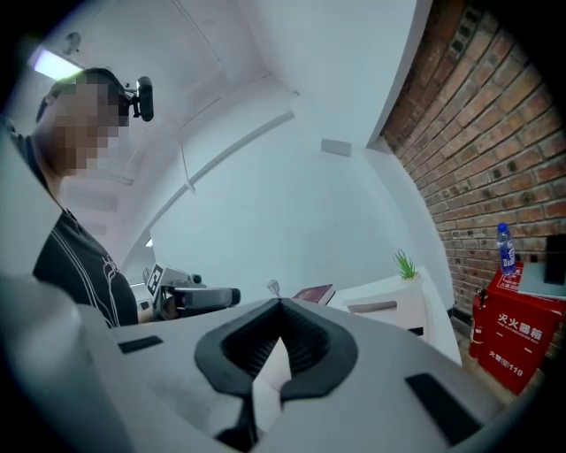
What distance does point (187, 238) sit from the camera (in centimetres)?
118.4

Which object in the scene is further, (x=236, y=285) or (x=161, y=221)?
(x=161, y=221)

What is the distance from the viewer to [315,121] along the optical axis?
890mm

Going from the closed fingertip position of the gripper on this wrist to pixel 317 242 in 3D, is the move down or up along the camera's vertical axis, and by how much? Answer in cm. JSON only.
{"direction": "down", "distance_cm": 4.8}

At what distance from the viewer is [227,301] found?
0.545 feet

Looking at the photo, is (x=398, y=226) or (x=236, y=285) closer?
(x=398, y=226)

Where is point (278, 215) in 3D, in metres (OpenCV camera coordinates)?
(-0.039, -0.094, 0.981)

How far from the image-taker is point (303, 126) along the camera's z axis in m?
0.955

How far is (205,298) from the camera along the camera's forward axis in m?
0.164

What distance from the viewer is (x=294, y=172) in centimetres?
97.9

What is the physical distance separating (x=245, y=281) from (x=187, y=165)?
1362 mm

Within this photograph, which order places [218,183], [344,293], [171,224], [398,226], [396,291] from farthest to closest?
[171,224], [218,183], [398,226], [344,293], [396,291]

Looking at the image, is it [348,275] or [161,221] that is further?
[161,221]

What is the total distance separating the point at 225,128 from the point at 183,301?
155.4cm

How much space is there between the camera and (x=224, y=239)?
1.074 metres

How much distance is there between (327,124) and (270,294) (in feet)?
4.504

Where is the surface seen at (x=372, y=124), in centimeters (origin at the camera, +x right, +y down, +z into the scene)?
(49.1, -57.1, 54.3)

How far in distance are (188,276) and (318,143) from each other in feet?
3.605

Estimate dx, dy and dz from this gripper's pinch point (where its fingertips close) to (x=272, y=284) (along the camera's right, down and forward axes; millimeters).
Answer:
(-53, 267, 619)

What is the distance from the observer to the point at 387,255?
0.764 m

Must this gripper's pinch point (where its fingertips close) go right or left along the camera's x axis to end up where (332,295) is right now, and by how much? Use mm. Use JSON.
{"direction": "right", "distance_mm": 236}

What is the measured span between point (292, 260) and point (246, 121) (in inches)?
53.16

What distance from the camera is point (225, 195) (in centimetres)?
110.3

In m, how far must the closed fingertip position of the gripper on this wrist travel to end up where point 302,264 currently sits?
0.842

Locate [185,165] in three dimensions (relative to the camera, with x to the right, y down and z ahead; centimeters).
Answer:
(-108.7, -69.1, 121.0)

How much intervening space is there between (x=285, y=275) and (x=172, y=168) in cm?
175.8

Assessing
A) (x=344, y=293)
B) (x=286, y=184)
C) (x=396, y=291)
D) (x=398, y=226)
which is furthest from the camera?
(x=286, y=184)
